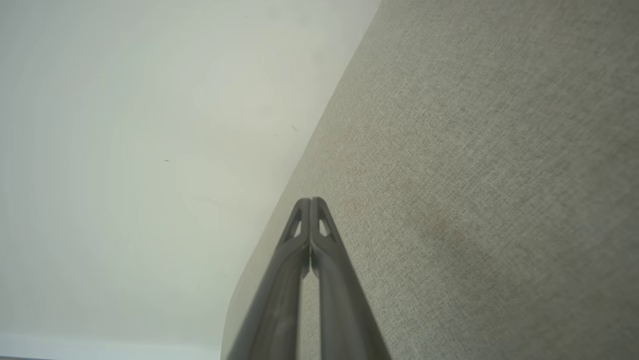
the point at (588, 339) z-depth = 86 mm
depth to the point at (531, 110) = 126 mm
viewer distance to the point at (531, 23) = 138 mm
